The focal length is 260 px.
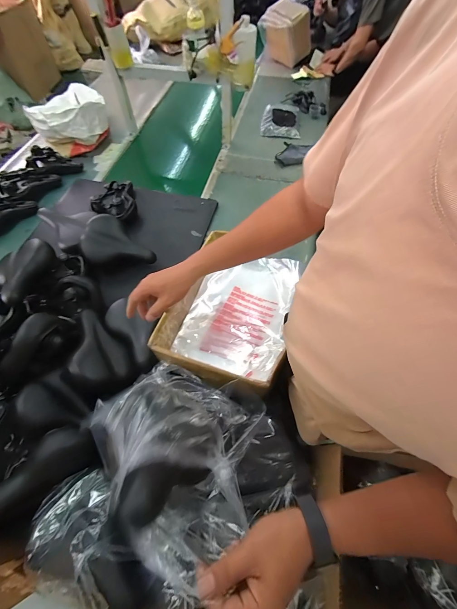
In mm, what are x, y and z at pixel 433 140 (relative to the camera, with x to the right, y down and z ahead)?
(142, -114, 179)

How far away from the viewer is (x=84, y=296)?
0.787 m

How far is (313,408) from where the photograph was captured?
0.482 m

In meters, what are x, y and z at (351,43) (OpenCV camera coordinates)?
(0.708, -1.503, 1.482)

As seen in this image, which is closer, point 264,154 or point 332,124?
point 332,124

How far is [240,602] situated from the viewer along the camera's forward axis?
0.832 feet

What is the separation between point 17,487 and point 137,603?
0.308 meters

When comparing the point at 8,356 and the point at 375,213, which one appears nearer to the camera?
the point at 375,213

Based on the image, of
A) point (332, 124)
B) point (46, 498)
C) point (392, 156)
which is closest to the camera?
point (392, 156)

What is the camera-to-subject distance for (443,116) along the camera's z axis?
175 mm

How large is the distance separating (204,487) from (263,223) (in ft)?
1.620

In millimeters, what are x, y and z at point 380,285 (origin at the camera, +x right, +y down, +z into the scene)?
(129, -16, 219)

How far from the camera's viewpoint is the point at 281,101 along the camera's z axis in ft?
4.914

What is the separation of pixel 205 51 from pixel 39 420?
1.377 metres

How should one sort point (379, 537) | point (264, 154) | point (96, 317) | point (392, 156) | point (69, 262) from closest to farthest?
1. point (392, 156)
2. point (379, 537)
3. point (96, 317)
4. point (69, 262)
5. point (264, 154)

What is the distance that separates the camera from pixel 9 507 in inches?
19.63

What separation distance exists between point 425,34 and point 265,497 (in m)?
0.701

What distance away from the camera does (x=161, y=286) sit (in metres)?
0.482

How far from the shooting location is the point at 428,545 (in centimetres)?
28.1

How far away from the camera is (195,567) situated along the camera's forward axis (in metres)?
0.284

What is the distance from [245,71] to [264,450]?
1.379 metres

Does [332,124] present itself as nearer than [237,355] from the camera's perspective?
Yes

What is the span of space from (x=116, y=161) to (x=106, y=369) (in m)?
1.131
